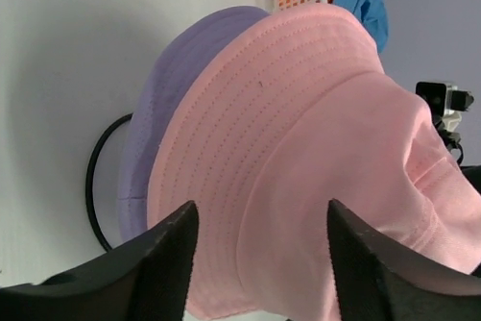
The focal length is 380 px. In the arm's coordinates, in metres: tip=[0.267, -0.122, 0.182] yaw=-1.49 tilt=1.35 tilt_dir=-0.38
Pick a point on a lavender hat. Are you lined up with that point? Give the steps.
Lavender hat: at (161, 122)
Going straight down, the gripper lands at: (4, 217)
Error right in the picture ≈ 0.010 m
Error up in the picture ≈ 0.047 m
Picture right, in the arm's axes = (cos(yaw), sin(yaw)) = (cos(-1.49), sin(-1.49)) = (0.081, -0.997)
Picture up, in the arm's axes = (-sin(yaw), cos(yaw)) = (0.997, 0.081)
Move = error right × picture right + error up × picture up = 0.010 × (0.081, -0.997) + 0.047 × (0.997, 0.081) = (0.048, -0.006) m
Target = tip + move = (0.267, -0.122) + (0.048, -0.006) = (0.315, -0.128) m
Distance to move = √(0.048² + (-0.006)²) = 0.048 m
Lined up (within 0.02 m)? 0.048 ≥ 0.02, so no
